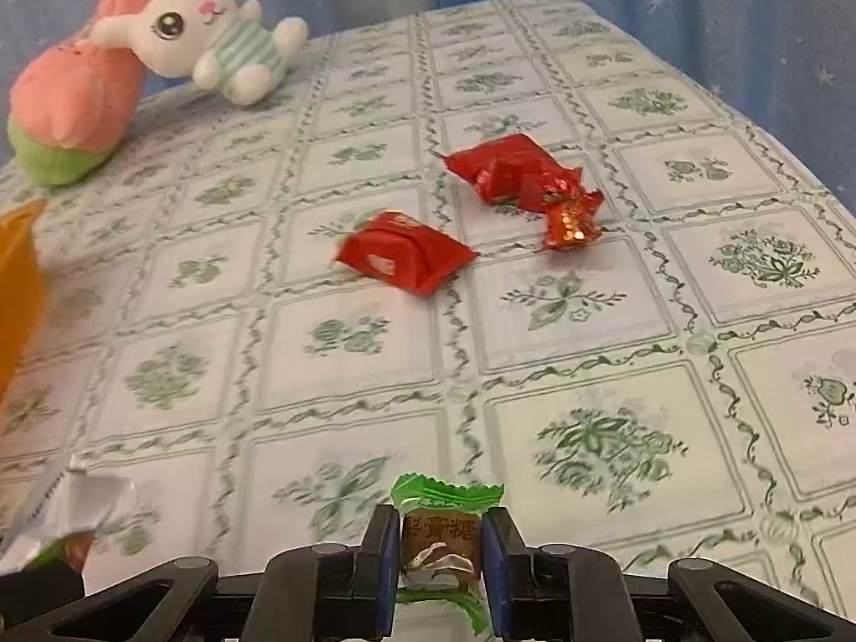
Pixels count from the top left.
If the robot collected items in top-down order as shown in the photo, which of the white bunny plush or the red candy seen at 401,251 would be collected earlier?
Answer:
the white bunny plush
Pulling a string tight with the red candy seen at 401,251 as the anchor and the white bunny plush as the far end, which way does it stretch in the image, right or left?
Answer:
left
If the red candy seen at 401,251 were stacked directly on top of the white bunny plush, which way would the red candy seen at 401,251 have to shift sideways in the image: right or left?
Answer:
left
Suppose scene points in front of the lens get negative z values. Which object's z is the maximum of the two, the red candy seen at 401,251 or the white bunny plush?
Answer:
the red candy
Reading the picture downward from its upper edge, which comes last, the white bunny plush or the red candy seen at 401,251?
Answer:
the red candy
